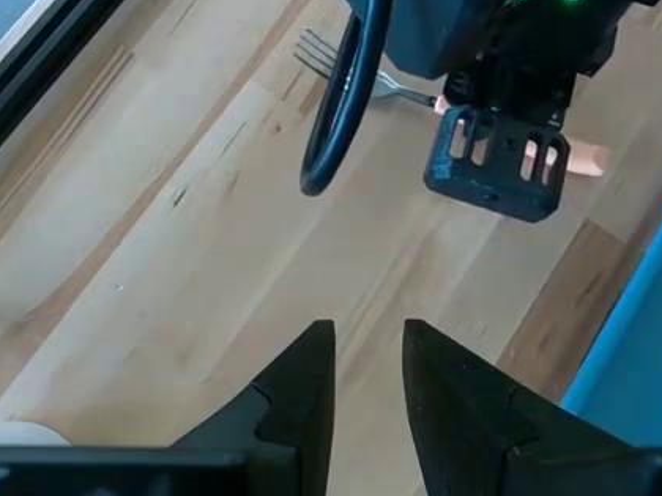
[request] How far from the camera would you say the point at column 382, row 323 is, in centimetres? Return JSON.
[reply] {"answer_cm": 30.2}
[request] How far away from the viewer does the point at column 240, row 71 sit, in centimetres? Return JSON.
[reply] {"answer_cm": 32.3}
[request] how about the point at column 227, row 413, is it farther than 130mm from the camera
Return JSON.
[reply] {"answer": false}
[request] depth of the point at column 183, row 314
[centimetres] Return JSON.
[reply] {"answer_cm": 29.7}
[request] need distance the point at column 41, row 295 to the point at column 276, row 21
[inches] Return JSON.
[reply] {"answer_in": 8.7}
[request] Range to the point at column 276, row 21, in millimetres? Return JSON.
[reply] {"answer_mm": 330}
